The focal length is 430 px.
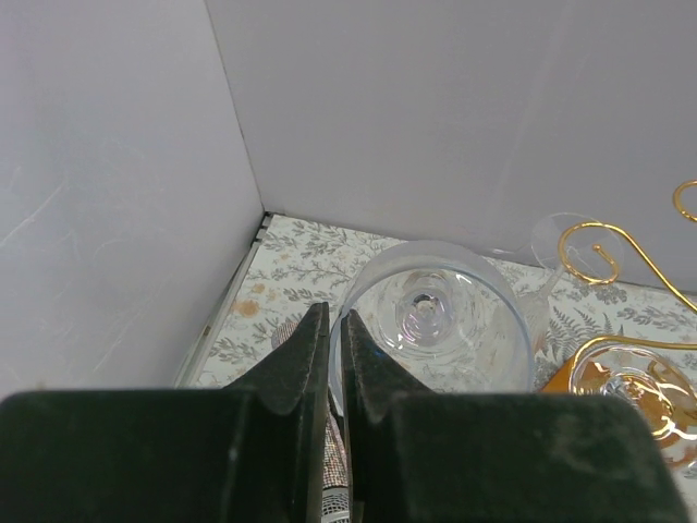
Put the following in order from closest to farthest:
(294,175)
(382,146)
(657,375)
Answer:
(657,375) < (382,146) < (294,175)

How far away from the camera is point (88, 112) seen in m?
0.37

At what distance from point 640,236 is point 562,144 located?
20.9cm

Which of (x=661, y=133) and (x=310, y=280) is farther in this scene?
(x=310, y=280)

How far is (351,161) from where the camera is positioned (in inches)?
24.61

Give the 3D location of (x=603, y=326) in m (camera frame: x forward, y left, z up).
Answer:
(0.622, -0.388, -0.089)

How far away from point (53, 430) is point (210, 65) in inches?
22.61

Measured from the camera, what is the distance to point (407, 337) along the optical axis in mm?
170

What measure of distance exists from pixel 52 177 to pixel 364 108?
357 mm

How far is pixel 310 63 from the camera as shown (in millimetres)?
514

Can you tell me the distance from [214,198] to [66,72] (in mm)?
279

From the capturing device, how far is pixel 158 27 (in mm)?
425

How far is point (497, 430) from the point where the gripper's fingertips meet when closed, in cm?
11.8

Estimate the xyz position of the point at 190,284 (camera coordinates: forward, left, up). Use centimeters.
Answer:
(60.8, 21.4, -2.8)

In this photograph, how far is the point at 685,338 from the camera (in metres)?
0.61

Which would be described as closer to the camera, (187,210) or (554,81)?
(554,81)

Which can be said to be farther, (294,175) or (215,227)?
(294,175)

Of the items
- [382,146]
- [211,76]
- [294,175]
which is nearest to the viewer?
[211,76]

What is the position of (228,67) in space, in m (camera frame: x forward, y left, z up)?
(0.547, 0.144, 0.256)

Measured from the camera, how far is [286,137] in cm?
62.1

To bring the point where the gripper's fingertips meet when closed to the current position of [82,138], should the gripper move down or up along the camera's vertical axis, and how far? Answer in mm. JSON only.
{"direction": "up", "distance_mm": 129}

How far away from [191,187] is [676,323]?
0.71m

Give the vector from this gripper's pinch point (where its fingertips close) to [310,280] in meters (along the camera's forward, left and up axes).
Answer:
(0.536, 0.045, -0.006)

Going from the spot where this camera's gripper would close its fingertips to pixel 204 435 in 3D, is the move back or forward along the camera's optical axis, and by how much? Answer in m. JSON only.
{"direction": "back", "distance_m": 0.115}

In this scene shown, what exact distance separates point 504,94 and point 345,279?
13.61 inches

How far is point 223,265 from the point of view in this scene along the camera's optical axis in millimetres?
691

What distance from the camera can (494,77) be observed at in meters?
0.47
